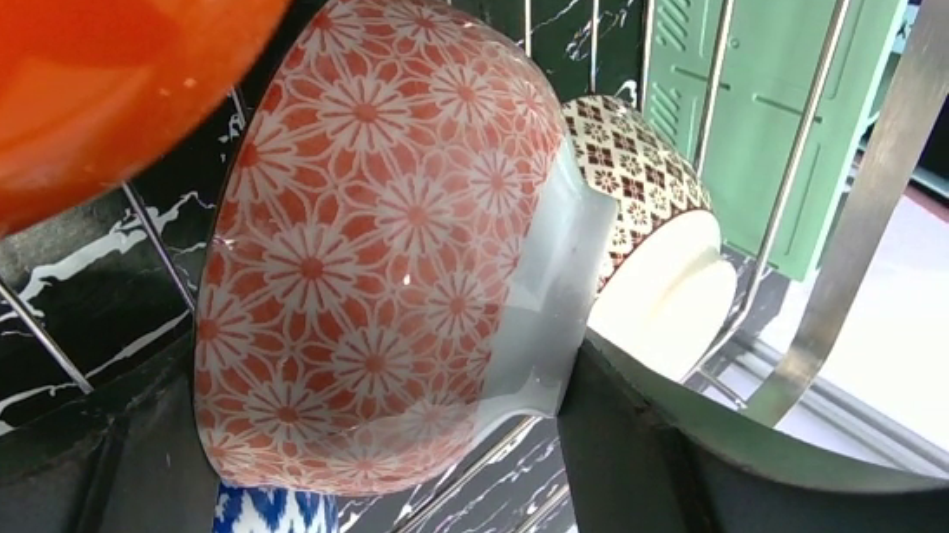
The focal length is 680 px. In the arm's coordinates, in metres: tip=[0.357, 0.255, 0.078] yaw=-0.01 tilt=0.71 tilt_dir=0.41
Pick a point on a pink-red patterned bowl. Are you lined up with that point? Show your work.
Pink-red patterned bowl: pixel (412, 238)
Spot straight below the gripper: (243, 202)
Error right in the image ~ -0.014 m, ignoring height (the point only appears right of the landing spot because of the viewpoint)
Error up in the image ~ 0.043 m, ignoring height (the point only appears below the landing spot because of the viewpoint)
Image right, in the arm's axes = (cos(yaw), sin(yaw)) = (cos(-0.01), sin(-0.01)) = (1.000, -0.010)
Image up, in the arm's axes = (-sin(yaw), cos(yaw)) = (0.010, 1.000)
Move = error right * image right + error up * image up = -0.014 * (1.000, -0.010) + 0.043 * (0.010, 1.000) = (-0.014, 0.043) m
New position = tip + move = (0.357, 0.255) + (-0.014, 0.043) = (0.343, 0.298) m
Length of the move = sqrt((-0.014)**2 + 0.043**2) = 0.045 m
Lined up (within 0.02 m)? 0.045 >= 0.02, so no
